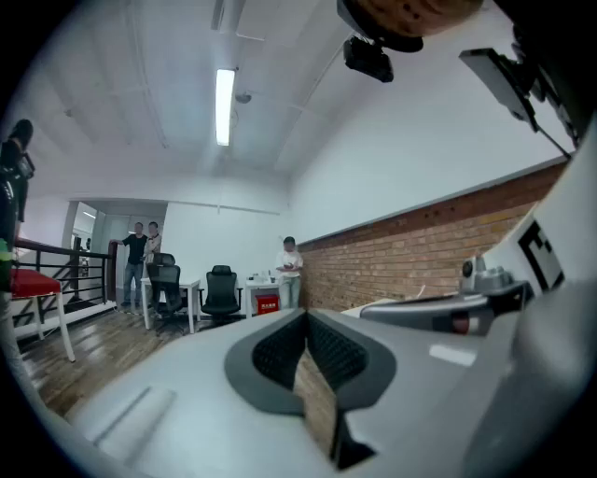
1. Would you say point <228, 143> lies more than 1 meter from where the camera is? Write 1 for yes and 0 for no.
1
2. Estimate the camera's range to point <334, 152>. Tell me briefly.
It's about 1.59 meters away.
3. From this vantage point, how far off is point <251, 201>? Tell me briefly.
That's 2.69 meters.
4. Checking: how far is point <185, 179> from my camera right now? Tell me briefly.
Depth: 2.17 meters.
5. Tell me how far into the scene point <344, 173> sits, measured from the camera. Tell me briefly.
Maybe 1.40 meters.
